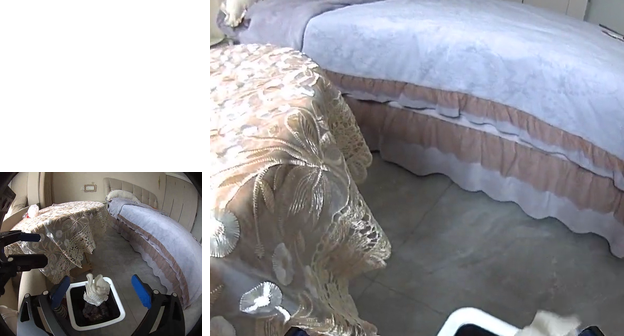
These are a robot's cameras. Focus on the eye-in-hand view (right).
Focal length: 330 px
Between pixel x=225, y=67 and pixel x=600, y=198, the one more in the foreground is pixel x=225, y=67.
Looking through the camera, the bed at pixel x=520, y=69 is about 29.3 inches away.
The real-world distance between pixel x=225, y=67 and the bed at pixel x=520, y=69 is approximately 24.8 inches.
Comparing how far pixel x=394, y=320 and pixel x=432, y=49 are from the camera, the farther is pixel x=432, y=49.
